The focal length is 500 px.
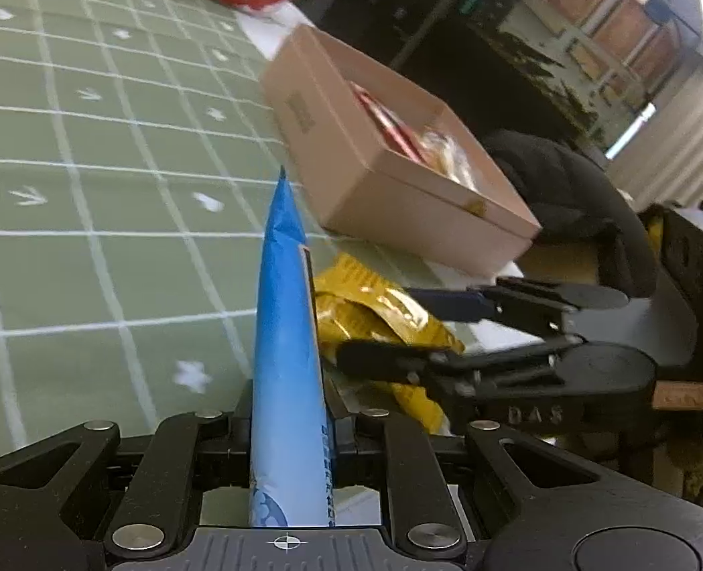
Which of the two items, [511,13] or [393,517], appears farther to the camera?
[511,13]

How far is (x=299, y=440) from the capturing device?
100mm

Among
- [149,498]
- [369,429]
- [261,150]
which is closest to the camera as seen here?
[149,498]

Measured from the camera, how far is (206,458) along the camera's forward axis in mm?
95

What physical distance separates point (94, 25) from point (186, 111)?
0.122 metres

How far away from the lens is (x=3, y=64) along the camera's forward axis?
0.738 feet

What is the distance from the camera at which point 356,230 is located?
12.98 inches

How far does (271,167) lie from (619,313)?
0.775 feet

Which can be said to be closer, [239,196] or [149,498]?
[149,498]

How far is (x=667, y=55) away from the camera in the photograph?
10.219 ft

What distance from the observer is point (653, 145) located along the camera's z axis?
3.869 m

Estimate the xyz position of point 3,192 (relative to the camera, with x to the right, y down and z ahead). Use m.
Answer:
(-0.150, -0.040, 0.177)

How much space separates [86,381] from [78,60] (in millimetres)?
238

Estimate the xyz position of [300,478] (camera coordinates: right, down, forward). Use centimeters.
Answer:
(-0.9, 3.8, 9.3)

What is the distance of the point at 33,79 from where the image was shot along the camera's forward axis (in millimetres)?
235

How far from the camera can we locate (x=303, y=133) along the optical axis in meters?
0.354

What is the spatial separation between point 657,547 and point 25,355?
0.180m

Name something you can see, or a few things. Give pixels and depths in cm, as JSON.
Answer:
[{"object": "blue snack packet", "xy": [287, 337], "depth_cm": 12.7}]
